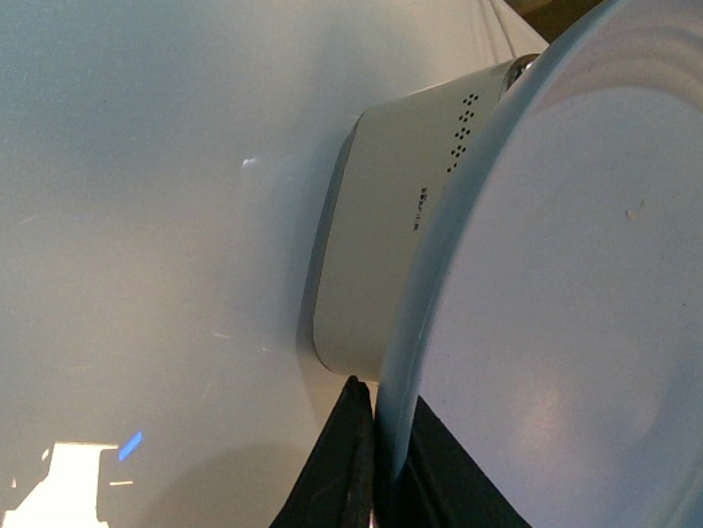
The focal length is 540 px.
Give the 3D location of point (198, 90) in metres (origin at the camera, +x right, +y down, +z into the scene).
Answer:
(-0.116, -0.132, 0.404)

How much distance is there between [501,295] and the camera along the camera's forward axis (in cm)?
12.5

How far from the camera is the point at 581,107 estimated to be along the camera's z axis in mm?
131

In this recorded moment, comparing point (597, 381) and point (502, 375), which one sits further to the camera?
point (597, 381)

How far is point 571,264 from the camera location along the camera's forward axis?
138 mm

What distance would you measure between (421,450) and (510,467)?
70 mm

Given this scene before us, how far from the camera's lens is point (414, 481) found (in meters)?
0.073

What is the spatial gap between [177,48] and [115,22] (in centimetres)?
4.5

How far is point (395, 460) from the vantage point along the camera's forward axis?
0.260ft

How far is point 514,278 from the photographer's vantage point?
12.7 cm

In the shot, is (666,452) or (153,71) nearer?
(666,452)

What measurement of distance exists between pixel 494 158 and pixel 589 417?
0.101 meters

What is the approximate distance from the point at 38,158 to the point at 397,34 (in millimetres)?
359

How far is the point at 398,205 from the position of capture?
1.300 feet

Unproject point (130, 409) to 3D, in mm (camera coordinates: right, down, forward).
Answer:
(-155, 102, 364)

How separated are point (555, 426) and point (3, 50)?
0.367m

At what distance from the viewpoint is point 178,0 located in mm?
396

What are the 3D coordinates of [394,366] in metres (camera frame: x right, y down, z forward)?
(0.007, 0.017, 0.088)

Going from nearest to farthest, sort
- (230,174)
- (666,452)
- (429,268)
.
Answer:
(429,268)
(666,452)
(230,174)

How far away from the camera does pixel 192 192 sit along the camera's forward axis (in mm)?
398

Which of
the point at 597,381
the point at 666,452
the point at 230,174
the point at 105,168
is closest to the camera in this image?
the point at 597,381

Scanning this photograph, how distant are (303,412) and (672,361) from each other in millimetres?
328

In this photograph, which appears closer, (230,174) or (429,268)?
(429,268)
